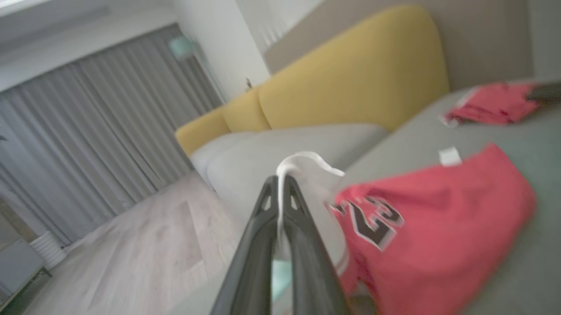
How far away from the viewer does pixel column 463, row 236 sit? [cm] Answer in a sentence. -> In camera coordinates, pixel column 463, row 236 has a depth of 21.3 cm.
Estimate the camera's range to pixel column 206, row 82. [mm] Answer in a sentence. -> Relative to the camera, pixel column 206, row 82 sits at a depth of 3478 mm.
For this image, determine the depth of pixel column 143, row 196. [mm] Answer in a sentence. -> In this image, the depth of pixel column 143, row 196 is roughly 3204 mm.
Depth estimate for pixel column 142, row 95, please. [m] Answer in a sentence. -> The range from the camera to pixel column 142, row 95 is 3.075 m.
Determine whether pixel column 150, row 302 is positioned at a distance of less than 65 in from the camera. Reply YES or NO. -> YES
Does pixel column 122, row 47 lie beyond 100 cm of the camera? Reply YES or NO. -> YES
